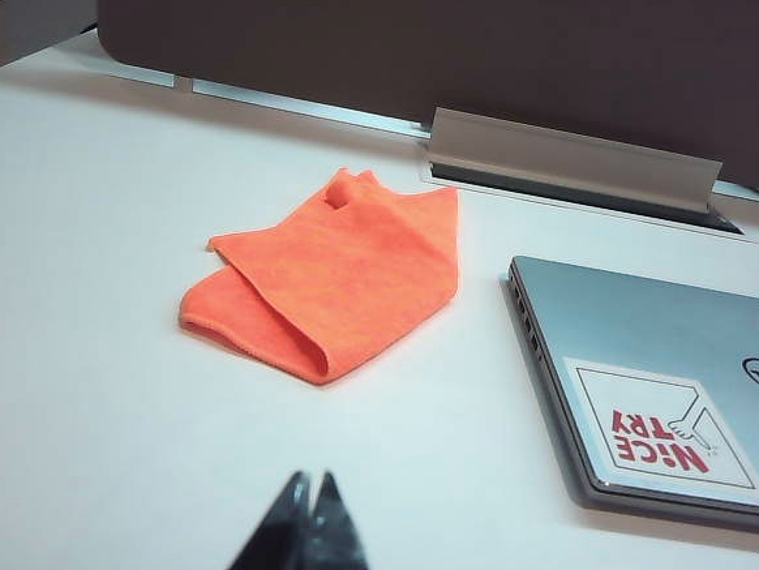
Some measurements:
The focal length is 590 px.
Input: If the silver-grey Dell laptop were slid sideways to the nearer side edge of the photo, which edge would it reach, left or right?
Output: right
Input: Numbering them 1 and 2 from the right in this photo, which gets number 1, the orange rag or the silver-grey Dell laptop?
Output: the silver-grey Dell laptop
